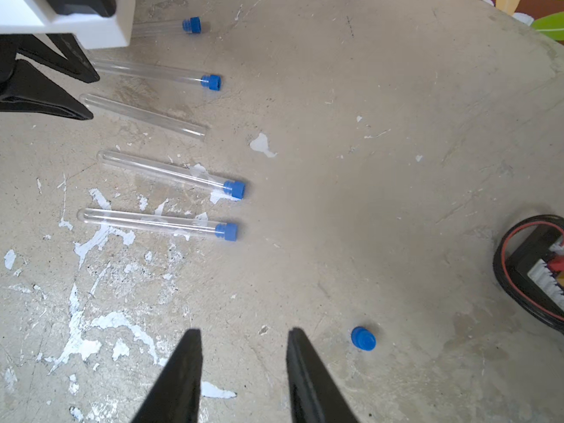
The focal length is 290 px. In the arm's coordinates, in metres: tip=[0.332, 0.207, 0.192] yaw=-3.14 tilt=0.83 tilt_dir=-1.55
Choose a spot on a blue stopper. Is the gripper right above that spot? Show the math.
Blue stopper: pixel (362, 339)
Spot straight below the gripper: (247, 318)
Error right in the picture ≈ 0.095 m
Error up in the picture ≈ -0.014 m
Picture right, in the arm's axes = (cos(yaw), sin(yaw)) = (cos(-3.14), sin(-3.14)) = (-1.000, -0.002)
Picture up, in the arm's axes = (-sin(yaw), cos(yaw)) = (0.002, -1.000)
Move = error right × picture right + error up × picture up = 0.095 × (-1.000, -0.002) + (-0.014) × (0.002, -1.000) = (-0.095, 0.014) m
Target = tip + move = (0.332, 0.207) + (-0.095, 0.014) = (0.237, 0.221) m
Distance to move = √((-0.095)² + 0.014²) = 0.096 m
Lined up (within 0.02 m)? 0.096 ≥ 0.02, so no
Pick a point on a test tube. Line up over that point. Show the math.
Test tube: pixel (119, 219)
Spot straight below the gripper: (247, 318)
Error right in the picture ≈ -0.130 m
Error up in the picture ≈ 0.083 m
Picture right, in the arm's axes = (cos(yaw), sin(yaw)) = (cos(-3.14), sin(-3.14)) = (-1.000, -0.002)
Picture up, in the arm's axes = (-sin(yaw), cos(yaw)) = (0.002, -1.000)
Move = error right × picture right + error up × picture up = -0.130 × (-1.000, -0.002) + 0.083 × (0.002, -1.000) = (0.130, -0.083) m
Target = tip + move = (0.332, 0.207) + (0.130, -0.083) = (0.462, 0.124) m
Distance to move = √(0.130² + (-0.083)²) = 0.154 m
Already lined up (within 0.02 m)? 0.154 ≥ 0.02, so no
